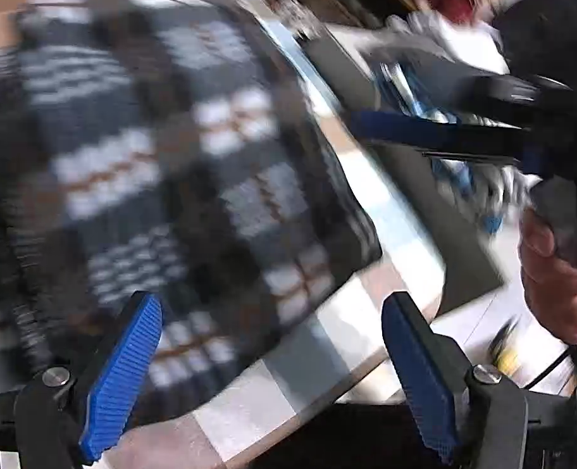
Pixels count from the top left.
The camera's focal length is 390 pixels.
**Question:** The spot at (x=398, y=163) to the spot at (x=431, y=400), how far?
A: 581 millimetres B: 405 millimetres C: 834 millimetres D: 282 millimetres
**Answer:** B

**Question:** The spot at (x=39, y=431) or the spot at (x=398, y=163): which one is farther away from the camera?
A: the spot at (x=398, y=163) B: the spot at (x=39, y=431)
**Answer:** A

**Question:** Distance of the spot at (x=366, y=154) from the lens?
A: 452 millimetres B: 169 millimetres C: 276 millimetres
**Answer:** A

